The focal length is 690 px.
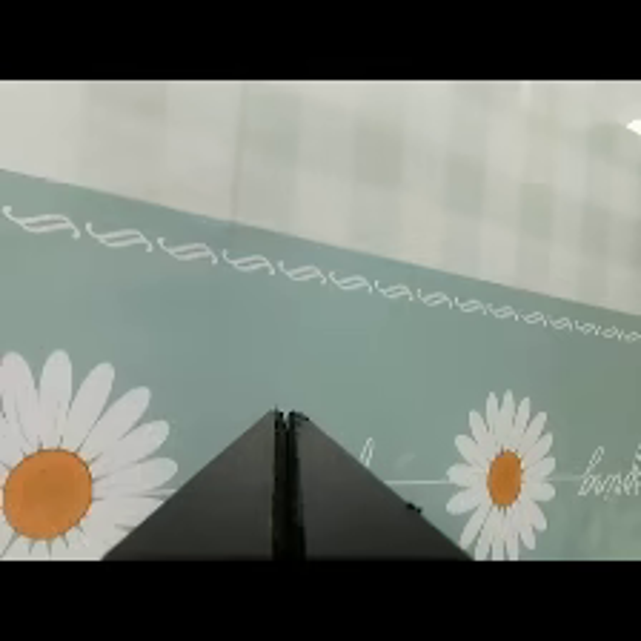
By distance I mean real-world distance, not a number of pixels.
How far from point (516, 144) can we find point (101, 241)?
1.006 feet

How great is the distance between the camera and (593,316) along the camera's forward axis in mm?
527

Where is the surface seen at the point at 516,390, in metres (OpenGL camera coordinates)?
(0.149, -0.040, -0.470)

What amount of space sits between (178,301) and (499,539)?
0.910ft

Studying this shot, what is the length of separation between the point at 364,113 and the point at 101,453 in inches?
9.37

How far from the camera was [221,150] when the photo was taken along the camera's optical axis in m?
0.340

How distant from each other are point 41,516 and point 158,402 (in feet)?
0.226

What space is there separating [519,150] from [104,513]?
0.361m

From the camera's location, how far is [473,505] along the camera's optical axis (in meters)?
0.443

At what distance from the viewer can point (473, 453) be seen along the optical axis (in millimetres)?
444

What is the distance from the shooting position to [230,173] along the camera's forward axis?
0.342m

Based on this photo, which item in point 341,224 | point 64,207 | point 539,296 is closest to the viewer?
point 64,207

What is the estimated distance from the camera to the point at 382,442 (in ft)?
1.305

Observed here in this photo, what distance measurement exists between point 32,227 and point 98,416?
0.278ft

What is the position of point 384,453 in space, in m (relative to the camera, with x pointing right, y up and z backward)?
(0.050, -0.071, -0.399)

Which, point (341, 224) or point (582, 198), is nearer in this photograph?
point (341, 224)

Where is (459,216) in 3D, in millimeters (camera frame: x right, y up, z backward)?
(103, 74, -440)

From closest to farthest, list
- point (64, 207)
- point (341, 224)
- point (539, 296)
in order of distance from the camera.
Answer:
point (64, 207)
point (341, 224)
point (539, 296)

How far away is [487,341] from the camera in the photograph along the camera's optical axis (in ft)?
1.491

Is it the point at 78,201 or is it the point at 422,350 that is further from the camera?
the point at 422,350

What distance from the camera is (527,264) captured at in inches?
18.93

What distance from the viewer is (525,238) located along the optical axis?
47.9cm

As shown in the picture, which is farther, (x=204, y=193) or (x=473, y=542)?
(x=473, y=542)
